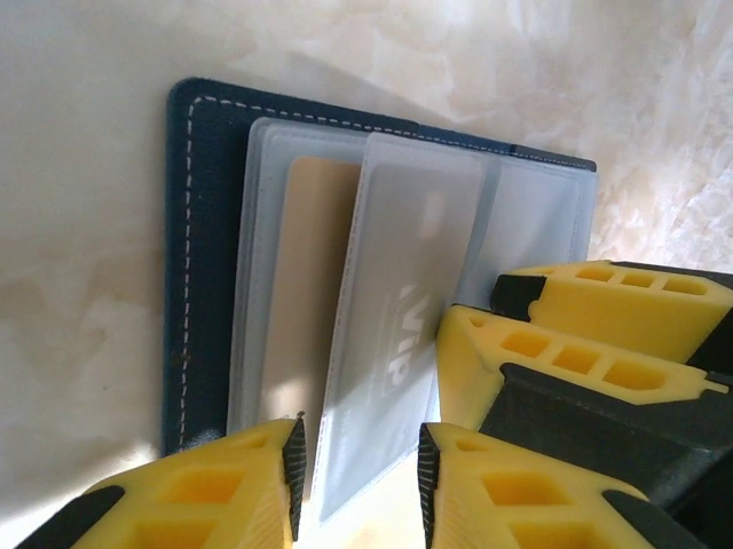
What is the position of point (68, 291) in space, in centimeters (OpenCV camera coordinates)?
(-5.0, 0.2, 7.6)

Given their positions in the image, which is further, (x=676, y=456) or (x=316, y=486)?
(x=316, y=486)

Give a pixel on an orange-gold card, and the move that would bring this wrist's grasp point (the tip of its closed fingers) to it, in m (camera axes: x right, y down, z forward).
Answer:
[312, 275], offset (-0.011, -0.035, 0.003)

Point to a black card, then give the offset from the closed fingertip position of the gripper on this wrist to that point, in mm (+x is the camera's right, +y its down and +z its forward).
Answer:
[400,320], offset (10, -23, 22)

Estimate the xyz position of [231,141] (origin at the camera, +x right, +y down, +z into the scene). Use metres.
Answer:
(-0.023, -0.025, 0.082)

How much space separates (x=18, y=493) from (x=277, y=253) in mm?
64

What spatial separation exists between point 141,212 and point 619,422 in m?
0.092

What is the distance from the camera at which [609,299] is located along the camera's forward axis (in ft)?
0.427

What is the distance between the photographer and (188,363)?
9.0cm

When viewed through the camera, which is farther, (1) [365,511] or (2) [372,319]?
(1) [365,511]

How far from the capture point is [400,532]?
17.0 cm

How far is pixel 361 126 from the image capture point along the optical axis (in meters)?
0.100

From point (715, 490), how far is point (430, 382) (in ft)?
0.234

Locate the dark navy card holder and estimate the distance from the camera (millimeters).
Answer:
[207,252], 86 millimeters

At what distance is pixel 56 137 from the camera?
0.227 feet

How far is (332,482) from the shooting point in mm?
117

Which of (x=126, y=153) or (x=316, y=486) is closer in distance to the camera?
(x=126, y=153)

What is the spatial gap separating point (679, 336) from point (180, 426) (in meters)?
0.128

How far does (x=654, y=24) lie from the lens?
0.180m

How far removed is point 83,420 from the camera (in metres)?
0.084
